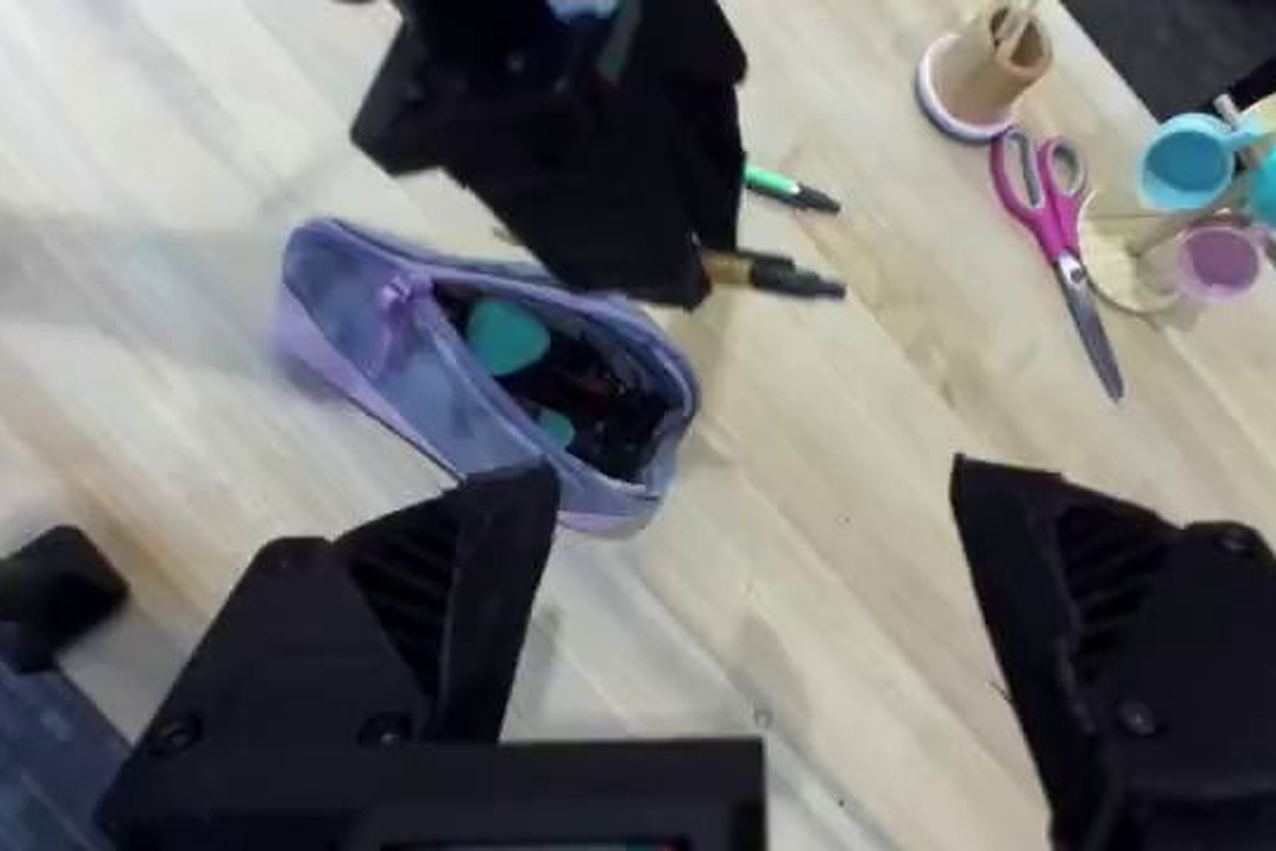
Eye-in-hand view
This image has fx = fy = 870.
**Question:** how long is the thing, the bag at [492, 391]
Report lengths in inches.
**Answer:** 8.3

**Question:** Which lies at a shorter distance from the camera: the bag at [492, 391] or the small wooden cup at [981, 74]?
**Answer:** bag

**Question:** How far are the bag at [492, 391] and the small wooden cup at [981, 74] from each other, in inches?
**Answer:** 15.3

